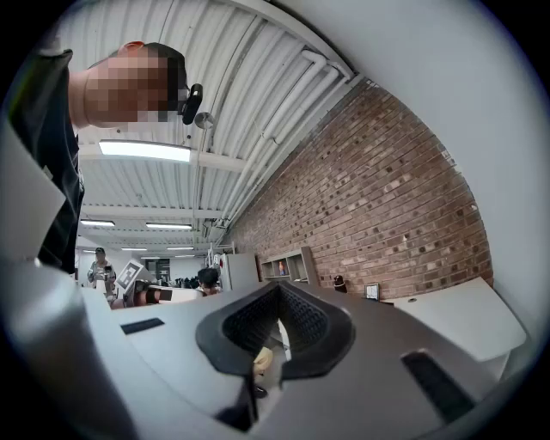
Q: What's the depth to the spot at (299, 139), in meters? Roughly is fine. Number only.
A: 1.5
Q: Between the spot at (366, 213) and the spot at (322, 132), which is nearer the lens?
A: spot at (366, 213)
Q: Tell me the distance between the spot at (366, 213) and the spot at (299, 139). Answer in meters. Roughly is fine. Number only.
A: 1.2
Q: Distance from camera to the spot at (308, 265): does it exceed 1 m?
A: Yes.
